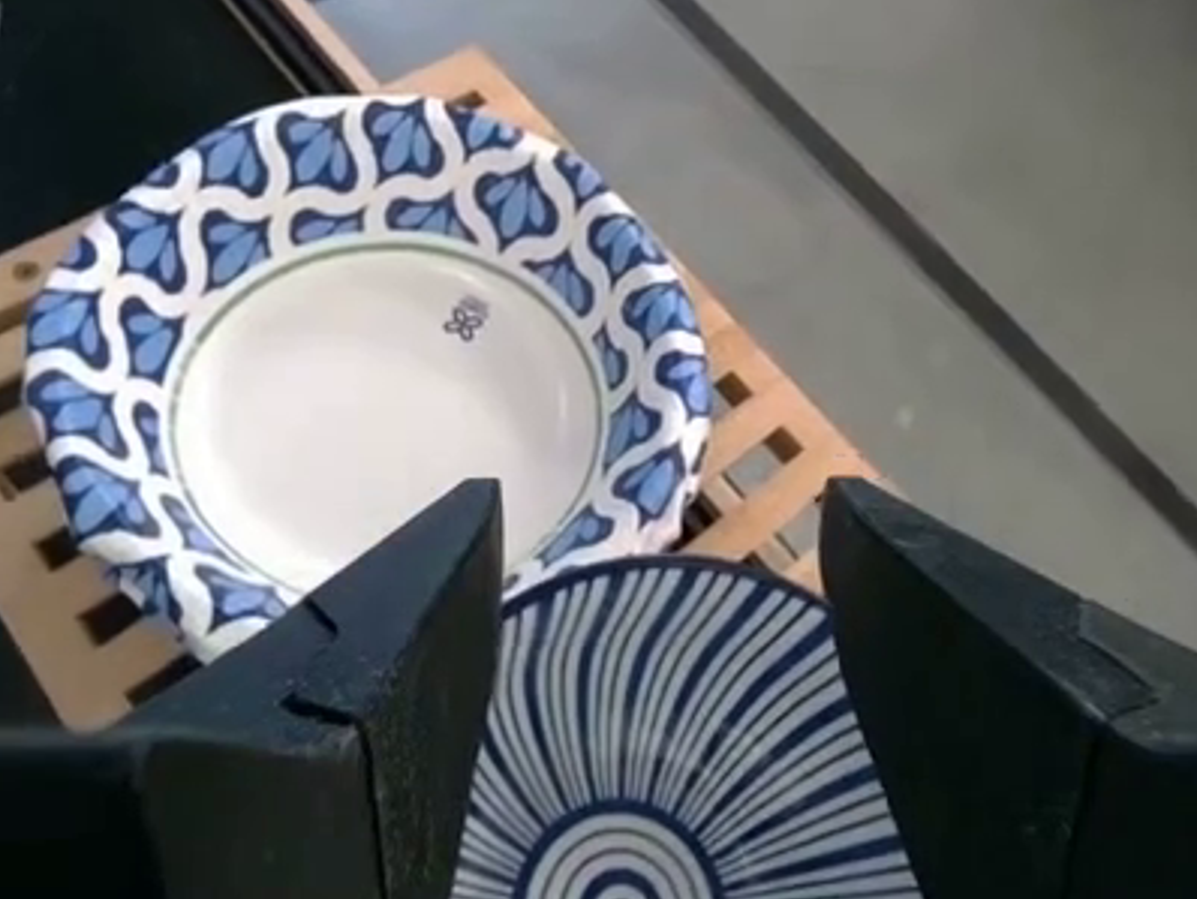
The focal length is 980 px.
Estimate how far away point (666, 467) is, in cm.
27.0
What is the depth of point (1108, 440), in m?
1.663
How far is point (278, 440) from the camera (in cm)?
31.2
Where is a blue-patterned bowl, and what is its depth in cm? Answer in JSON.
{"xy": [368, 314], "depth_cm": 33.5}
